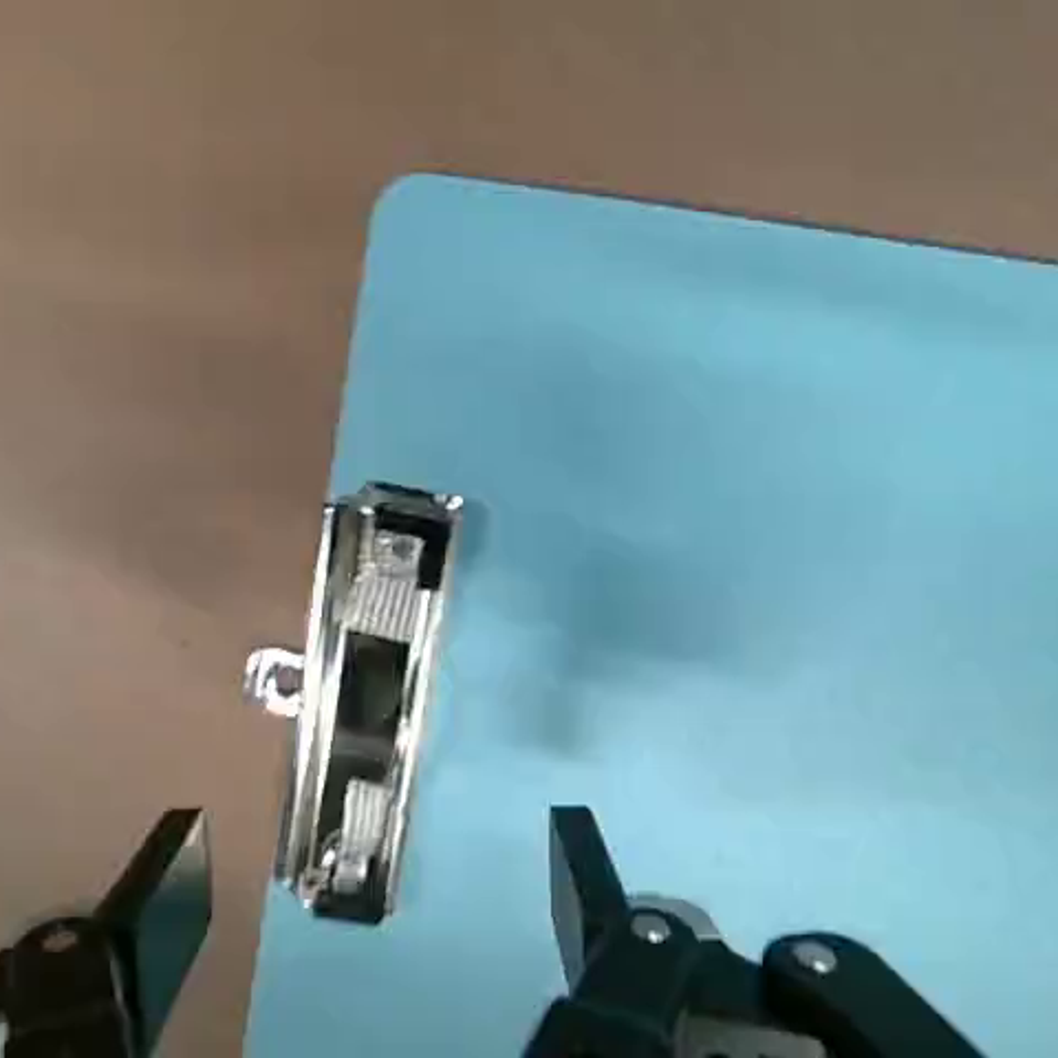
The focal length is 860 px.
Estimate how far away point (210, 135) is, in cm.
18.8
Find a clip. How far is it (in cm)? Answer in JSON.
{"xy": [364, 702], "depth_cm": 17.5}
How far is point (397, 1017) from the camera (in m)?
0.205
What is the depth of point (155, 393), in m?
0.200
